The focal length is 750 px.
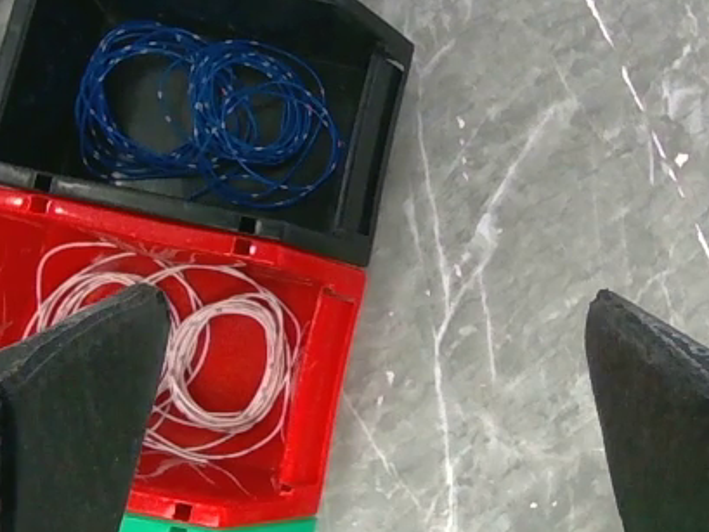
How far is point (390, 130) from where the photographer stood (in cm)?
38.5

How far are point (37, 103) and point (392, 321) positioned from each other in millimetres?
206

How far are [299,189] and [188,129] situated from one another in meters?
0.069

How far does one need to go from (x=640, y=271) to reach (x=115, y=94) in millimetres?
304

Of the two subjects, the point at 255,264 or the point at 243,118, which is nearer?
the point at 255,264

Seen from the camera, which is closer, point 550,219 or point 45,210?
point 45,210

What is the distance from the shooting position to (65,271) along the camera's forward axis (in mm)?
392

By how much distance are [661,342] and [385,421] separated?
0.305 metres

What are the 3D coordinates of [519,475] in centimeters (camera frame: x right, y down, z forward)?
(8.8, 11.1, 40.3)

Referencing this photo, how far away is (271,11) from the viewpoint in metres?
0.359

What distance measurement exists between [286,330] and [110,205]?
114mm

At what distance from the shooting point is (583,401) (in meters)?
0.406

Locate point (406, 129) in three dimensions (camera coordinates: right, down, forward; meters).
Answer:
(0.029, -0.076, 0.412)

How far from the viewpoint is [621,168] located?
413mm

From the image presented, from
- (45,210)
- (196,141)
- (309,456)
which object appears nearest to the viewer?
(45,210)

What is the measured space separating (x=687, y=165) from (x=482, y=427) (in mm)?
188

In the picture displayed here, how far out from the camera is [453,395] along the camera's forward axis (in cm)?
40.5

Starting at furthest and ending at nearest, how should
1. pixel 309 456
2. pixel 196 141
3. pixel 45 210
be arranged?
pixel 196 141 > pixel 309 456 > pixel 45 210

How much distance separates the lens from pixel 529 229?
41.0 cm

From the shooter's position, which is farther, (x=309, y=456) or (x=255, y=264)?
(x=309, y=456)

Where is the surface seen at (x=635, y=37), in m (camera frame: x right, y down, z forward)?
(0.164, -0.133, 0.418)

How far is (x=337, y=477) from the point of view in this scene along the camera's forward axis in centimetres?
40.1

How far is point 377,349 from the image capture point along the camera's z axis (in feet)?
1.329
